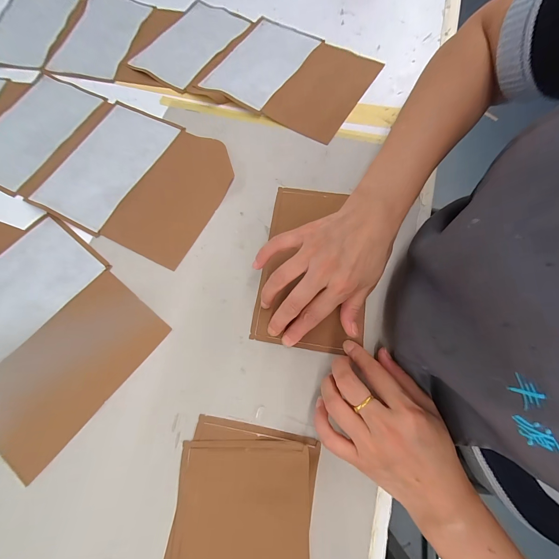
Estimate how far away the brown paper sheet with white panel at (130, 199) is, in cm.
35.3
